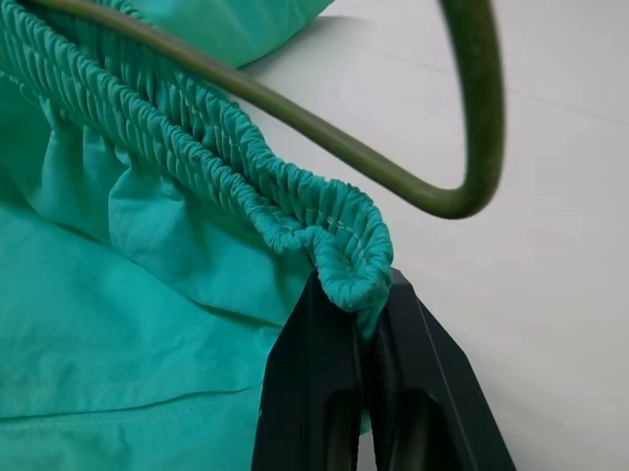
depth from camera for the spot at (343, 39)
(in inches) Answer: roughly 11.5 inches
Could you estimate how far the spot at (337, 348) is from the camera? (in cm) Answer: roughly 6.2 centimeters
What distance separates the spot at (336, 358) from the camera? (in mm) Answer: roughly 61 millimeters
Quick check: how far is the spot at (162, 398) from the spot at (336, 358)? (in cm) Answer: roughly 8.2 centimeters
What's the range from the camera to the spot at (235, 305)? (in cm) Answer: roughly 11.7 centimeters
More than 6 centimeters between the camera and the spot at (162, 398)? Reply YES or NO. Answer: YES
